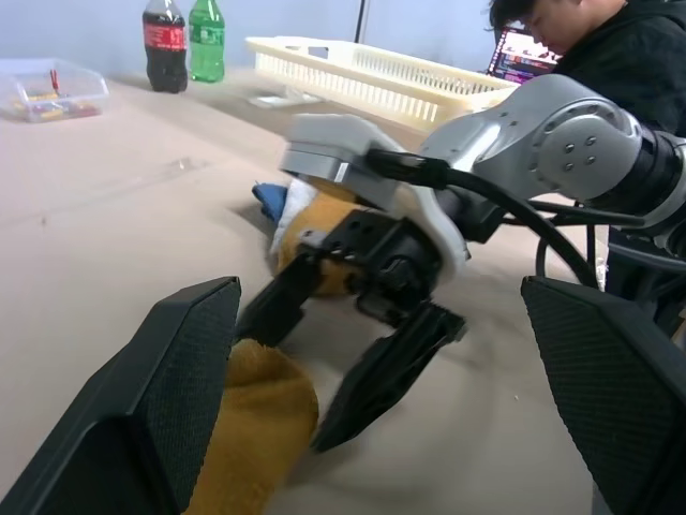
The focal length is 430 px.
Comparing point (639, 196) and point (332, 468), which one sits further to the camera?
point (639, 196)

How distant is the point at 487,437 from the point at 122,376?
0.608 ft

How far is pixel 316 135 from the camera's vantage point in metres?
0.18

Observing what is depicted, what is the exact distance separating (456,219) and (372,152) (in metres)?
0.07

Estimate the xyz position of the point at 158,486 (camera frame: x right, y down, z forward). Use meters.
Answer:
(-0.028, 0.034, 0.062)

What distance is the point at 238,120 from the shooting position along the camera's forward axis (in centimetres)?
59.2

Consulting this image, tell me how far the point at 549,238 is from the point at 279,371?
0.435ft

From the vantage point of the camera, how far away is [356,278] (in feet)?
0.67

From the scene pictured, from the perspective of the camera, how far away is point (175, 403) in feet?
0.22

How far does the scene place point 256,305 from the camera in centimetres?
21.9

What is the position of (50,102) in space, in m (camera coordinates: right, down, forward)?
(-0.337, -0.180, 0.477)

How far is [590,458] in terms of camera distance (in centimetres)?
7.6

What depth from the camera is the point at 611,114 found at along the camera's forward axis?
0.21 metres

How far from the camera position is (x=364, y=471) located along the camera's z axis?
0.578ft

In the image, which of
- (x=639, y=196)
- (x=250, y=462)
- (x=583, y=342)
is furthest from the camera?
(x=639, y=196)

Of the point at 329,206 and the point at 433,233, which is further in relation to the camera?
the point at 329,206

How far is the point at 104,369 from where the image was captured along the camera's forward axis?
0.06 m

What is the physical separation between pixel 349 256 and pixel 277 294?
0.05m

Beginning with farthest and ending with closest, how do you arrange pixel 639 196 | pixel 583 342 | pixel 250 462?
pixel 639 196, pixel 250 462, pixel 583 342

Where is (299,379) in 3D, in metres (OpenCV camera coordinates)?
(-0.021, 0.056, 0.198)

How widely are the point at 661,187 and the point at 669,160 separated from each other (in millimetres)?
15

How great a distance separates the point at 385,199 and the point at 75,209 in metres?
0.27

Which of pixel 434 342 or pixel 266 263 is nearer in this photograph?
pixel 434 342
